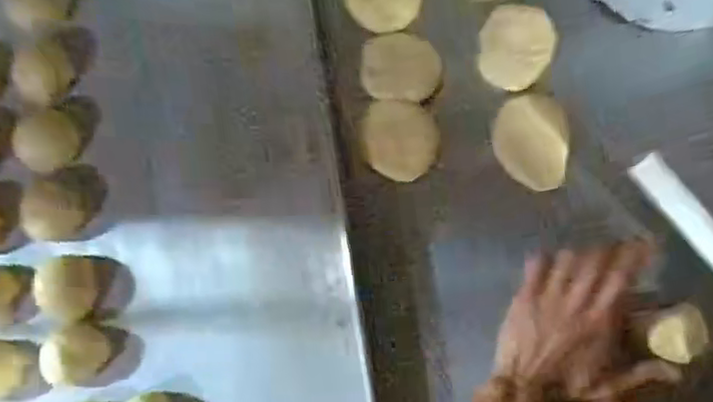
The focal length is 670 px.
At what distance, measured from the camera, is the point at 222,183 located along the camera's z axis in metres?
0.631

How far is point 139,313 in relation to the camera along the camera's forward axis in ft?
2.037

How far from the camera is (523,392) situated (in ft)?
1.583

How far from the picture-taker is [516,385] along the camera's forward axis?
48.5 cm

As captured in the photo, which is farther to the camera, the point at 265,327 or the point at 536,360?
the point at 265,327

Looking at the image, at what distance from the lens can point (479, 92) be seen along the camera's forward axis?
589 millimetres

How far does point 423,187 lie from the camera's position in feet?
1.914

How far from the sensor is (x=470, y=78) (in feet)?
1.933

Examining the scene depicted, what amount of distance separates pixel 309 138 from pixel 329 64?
67mm

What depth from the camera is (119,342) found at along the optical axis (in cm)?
61.2

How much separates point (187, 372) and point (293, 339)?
0.097 meters

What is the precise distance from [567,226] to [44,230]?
0.465 meters

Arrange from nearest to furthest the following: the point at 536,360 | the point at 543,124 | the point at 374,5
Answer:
the point at 536,360, the point at 543,124, the point at 374,5

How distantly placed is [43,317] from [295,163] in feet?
0.867

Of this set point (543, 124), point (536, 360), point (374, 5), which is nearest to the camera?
point (536, 360)

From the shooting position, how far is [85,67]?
66.9 centimetres

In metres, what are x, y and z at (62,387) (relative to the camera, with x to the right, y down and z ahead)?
(-0.252, 0.164, 0.614)

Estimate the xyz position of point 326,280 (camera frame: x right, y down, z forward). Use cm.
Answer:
(-2.4, 7.0, 58.8)

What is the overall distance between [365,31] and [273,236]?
0.664 ft

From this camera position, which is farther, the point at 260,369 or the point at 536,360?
the point at 260,369

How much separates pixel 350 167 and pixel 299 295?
121mm

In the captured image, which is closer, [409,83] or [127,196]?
[409,83]

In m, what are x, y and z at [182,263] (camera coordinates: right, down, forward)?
(-0.154, 0.057, 0.629)
